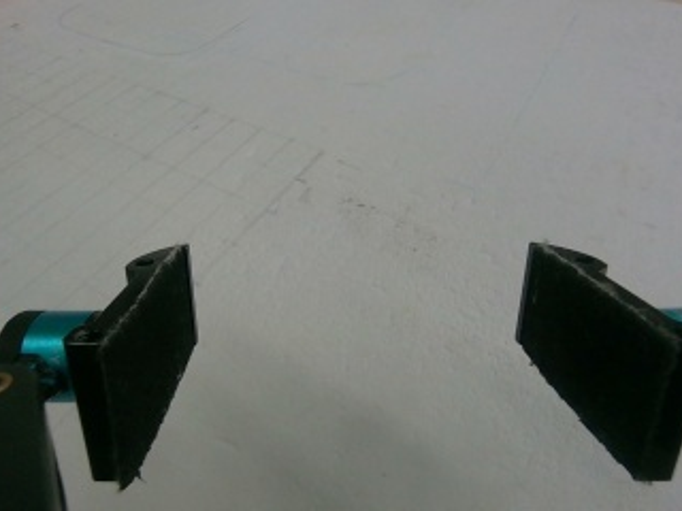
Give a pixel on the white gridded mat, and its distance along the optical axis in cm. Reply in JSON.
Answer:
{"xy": [337, 160], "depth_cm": 22.8}

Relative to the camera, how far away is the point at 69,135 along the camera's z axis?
246 millimetres

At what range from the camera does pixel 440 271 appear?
0.185 meters

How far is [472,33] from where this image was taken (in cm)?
31.1

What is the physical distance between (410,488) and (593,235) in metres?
0.129

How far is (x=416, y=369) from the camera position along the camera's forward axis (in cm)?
15.8

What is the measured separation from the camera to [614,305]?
7.8cm

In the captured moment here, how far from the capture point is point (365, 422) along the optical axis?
0.147 m

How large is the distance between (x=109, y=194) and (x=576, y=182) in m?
0.218

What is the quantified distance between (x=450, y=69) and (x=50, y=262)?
241 mm

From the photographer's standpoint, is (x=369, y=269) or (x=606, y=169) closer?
(x=369, y=269)

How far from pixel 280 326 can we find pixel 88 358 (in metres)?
0.105

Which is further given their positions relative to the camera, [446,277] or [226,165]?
[226,165]

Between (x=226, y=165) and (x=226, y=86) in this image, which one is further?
(x=226, y=86)

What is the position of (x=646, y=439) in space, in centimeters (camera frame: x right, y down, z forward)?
(4.6, 2.8, 7.3)

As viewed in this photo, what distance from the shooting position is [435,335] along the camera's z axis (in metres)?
0.167

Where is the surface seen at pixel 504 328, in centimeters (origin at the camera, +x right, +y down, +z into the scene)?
(5.8, 2.6, 16.9)

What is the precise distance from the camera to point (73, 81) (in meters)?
0.282
